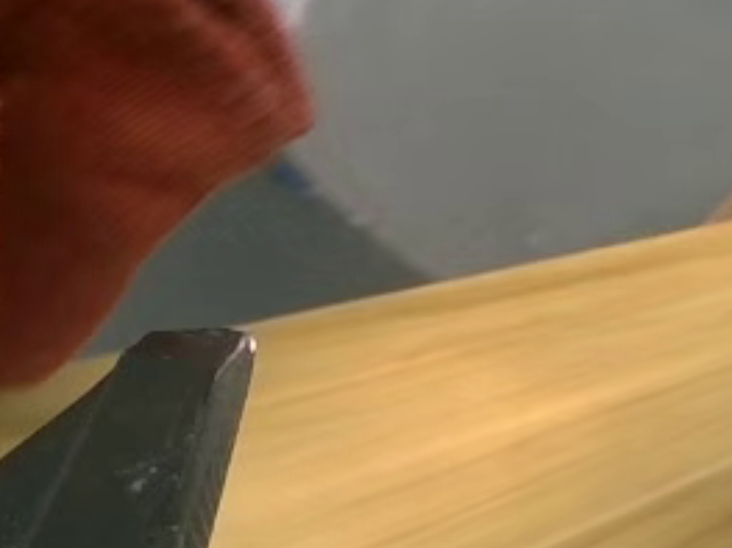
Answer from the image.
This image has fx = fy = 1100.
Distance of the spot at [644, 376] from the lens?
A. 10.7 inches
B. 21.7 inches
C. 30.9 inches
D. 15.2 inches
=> D.
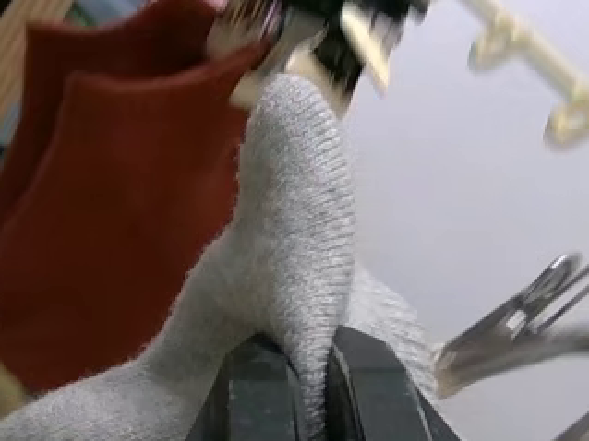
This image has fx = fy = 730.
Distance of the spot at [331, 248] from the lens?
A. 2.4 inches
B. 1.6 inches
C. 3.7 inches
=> C.
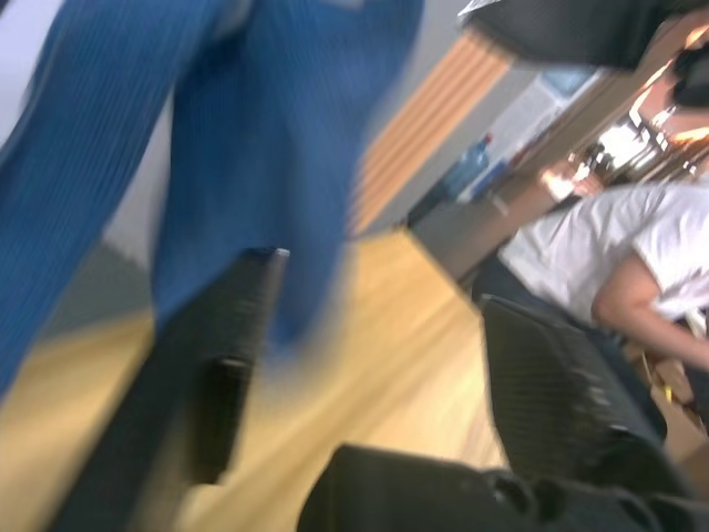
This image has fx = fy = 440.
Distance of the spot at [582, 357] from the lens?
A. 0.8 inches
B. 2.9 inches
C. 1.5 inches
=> B.
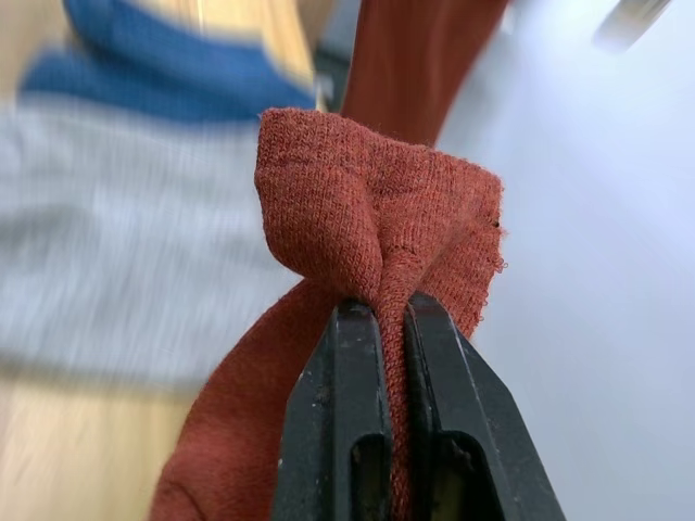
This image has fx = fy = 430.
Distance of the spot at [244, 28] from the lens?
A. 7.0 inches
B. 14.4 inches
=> B.
